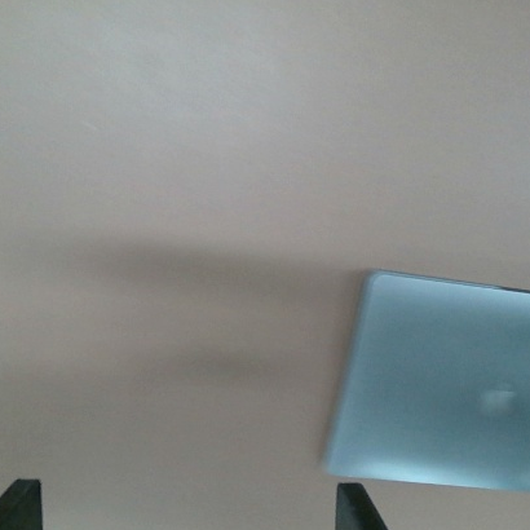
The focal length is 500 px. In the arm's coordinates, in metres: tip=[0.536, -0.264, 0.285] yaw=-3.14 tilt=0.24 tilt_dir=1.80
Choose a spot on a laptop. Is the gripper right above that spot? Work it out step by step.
Laptop: pixel (484, 387)
Spot straight below the gripper: (191, 271)
Offset right in the image: about 0.276 m
Offset up in the image: about -0.122 m
Image right, in the arm's axes = (cos(yaw), sin(yaw)) = (cos(-3.14), sin(-3.14)) = (-1.000, -0.002)
Image up, in the arm's axes = (-sin(yaw), cos(yaw)) = (0.002, -1.000)
Move = offset right * image right + offset up * image up = 0.276 * (-1.000, -0.002) + (-0.122) * (0.002, -1.000) = (-0.276, 0.121) m
Target = tip + move = (0.536, -0.264) + (-0.276, 0.121) = (0.260, -0.143) m
Distance to move = sqrt((-0.276)^2 + 0.121^2) = 0.301 m
Lined up (within 0.02 m)? 0.301 >= 0.02, so no
